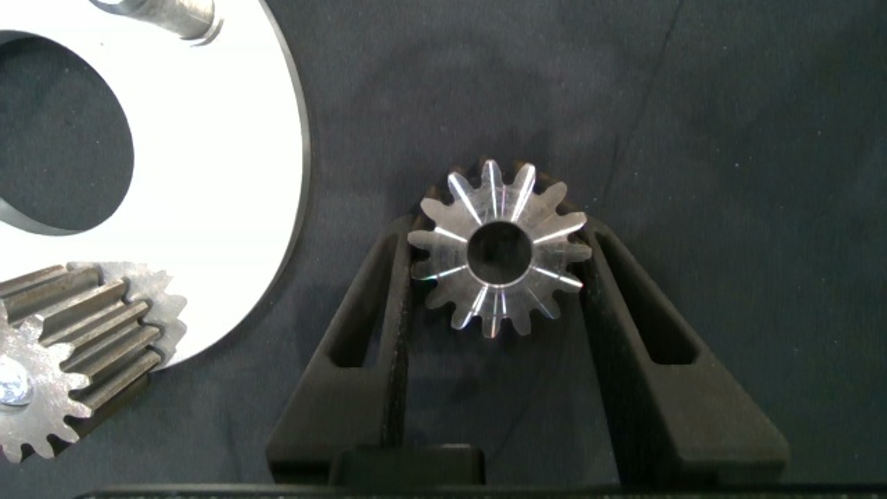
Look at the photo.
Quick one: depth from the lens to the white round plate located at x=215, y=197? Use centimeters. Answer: Approximately 11.8 cm
